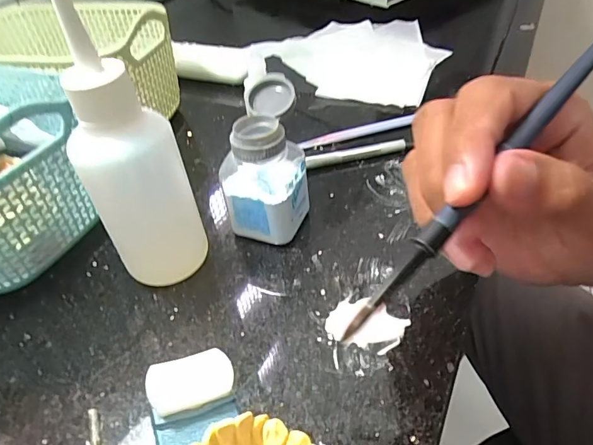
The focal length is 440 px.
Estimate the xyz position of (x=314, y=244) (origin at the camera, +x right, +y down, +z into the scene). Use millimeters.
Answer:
(11, 13, 261)

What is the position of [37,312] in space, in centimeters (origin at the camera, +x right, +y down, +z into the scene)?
(-14.0, 4.9, 24.1)

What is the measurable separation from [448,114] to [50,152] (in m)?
0.20

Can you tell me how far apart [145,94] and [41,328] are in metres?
0.18

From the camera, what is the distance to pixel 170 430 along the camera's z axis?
0.501 ft

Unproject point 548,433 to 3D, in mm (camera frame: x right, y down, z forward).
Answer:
(262, 220, 450)

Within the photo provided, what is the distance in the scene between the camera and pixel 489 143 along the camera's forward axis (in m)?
0.13

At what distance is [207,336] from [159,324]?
2.8 cm

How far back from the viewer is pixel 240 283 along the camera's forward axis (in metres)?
0.24

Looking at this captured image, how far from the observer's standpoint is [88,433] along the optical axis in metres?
0.19

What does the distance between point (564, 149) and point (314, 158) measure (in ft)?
0.57

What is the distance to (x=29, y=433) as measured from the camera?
0.19 metres

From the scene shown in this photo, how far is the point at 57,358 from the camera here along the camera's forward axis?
218 millimetres

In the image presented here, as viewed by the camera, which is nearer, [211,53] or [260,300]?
[260,300]

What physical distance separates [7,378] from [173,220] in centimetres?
10.7

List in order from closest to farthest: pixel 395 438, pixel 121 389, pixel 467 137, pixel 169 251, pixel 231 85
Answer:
pixel 467 137 < pixel 395 438 < pixel 121 389 < pixel 169 251 < pixel 231 85

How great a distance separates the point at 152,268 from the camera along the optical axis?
23.6 centimetres

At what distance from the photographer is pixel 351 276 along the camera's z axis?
0.789 ft

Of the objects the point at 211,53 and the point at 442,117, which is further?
the point at 211,53

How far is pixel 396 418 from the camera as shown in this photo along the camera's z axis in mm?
183

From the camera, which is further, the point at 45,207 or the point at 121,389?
the point at 45,207

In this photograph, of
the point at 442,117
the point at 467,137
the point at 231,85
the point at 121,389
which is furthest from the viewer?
the point at 231,85

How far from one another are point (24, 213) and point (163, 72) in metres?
0.17
